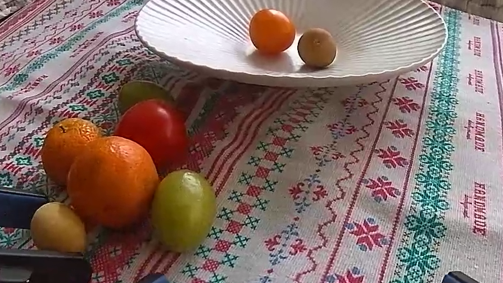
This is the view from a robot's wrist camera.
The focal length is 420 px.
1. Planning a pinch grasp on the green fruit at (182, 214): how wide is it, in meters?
0.026 meters
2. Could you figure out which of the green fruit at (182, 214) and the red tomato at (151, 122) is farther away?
The red tomato
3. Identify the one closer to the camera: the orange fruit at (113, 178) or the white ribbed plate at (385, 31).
The orange fruit
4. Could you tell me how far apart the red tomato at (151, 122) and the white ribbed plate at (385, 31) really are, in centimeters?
18.4 centimeters
